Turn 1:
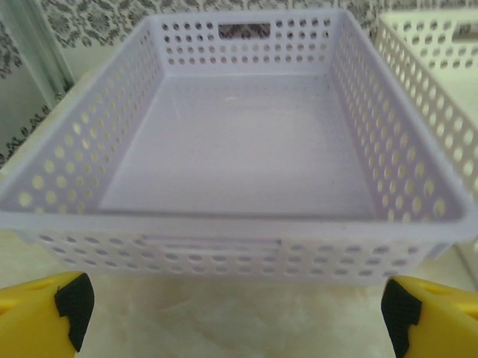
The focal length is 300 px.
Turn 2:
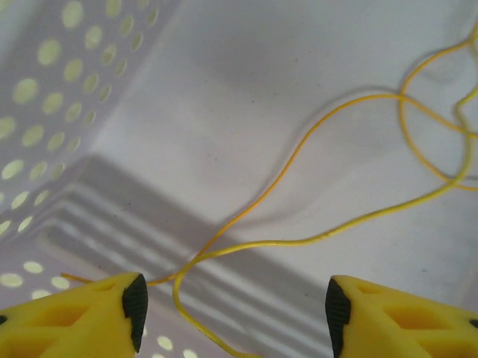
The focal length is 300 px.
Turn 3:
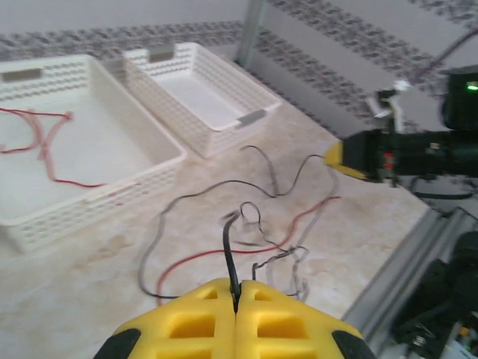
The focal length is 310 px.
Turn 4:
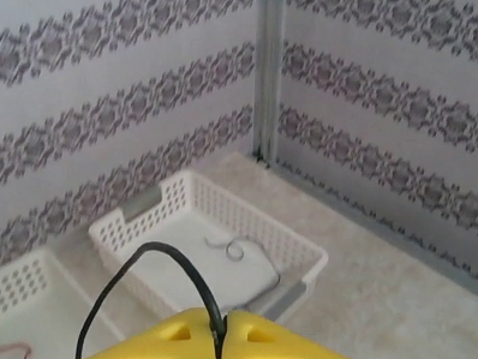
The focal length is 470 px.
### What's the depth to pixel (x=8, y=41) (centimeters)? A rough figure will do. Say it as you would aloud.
Fifty-six centimetres

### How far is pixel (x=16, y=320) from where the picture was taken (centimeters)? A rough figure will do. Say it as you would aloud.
Sixty-five centimetres

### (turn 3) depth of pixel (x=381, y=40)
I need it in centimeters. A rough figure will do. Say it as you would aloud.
Seventy centimetres

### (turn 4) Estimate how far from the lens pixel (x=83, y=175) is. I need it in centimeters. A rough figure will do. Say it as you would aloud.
Seventy-three centimetres

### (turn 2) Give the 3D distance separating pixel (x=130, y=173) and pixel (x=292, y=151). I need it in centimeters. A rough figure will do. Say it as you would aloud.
Nine centimetres

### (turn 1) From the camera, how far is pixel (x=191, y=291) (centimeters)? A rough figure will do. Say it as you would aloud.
Twenty centimetres

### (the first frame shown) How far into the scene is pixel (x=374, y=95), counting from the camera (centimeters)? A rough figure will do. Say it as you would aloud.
Twenty-five centimetres

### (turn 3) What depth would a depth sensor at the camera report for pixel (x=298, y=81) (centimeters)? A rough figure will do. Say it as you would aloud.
Eighty-nine centimetres

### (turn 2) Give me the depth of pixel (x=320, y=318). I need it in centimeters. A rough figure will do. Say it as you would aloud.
Seventeen centimetres

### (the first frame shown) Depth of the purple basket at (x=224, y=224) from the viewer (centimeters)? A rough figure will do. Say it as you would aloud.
Fourteen centimetres

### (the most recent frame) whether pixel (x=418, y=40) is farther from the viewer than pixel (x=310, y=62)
No

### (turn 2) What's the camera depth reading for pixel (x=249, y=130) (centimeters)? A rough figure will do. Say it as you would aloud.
Seventeen centimetres

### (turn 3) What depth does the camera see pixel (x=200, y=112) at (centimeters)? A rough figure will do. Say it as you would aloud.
Seventy centimetres

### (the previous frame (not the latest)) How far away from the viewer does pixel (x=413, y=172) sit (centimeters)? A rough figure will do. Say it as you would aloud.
Thirty-nine centimetres

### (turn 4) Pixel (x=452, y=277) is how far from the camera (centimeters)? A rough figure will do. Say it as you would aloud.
Seventy-seven centimetres

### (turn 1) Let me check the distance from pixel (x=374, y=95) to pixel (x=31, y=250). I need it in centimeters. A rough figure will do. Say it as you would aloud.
Thirty-one centimetres

